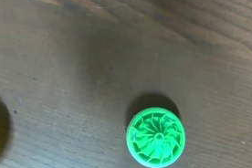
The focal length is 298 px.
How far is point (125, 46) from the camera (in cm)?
29.5
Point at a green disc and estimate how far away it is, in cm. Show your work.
Position in the image: (155, 136)
Edges: (126, 137), (185, 137)
Size in pixels = 185 - 126 = 59 px
Actual size ≈ 5.1 cm
Distance from the camera = focal length · actual size / size in pixels = 298 · 5.1 / 59 = 25.8 cm
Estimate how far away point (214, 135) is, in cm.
28.6
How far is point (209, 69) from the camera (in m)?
0.297
